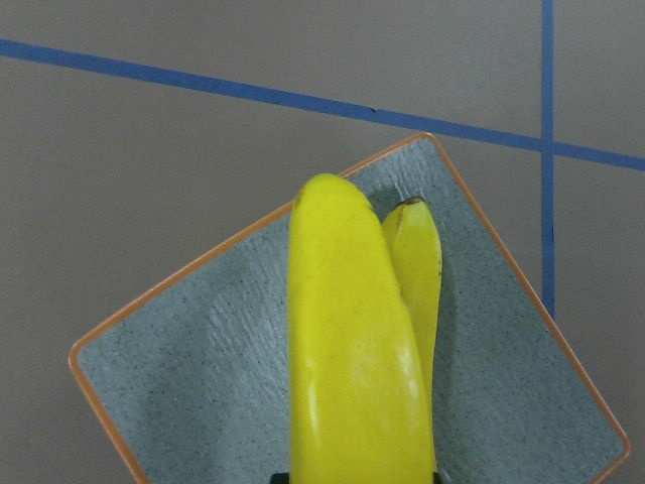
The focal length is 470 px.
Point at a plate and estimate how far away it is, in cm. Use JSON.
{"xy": [182, 375], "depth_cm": 22.0}
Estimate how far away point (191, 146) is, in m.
0.29
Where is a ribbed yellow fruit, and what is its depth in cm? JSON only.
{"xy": [359, 407], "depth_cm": 14.0}
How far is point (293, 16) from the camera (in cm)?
31.6
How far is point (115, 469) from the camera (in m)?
0.26
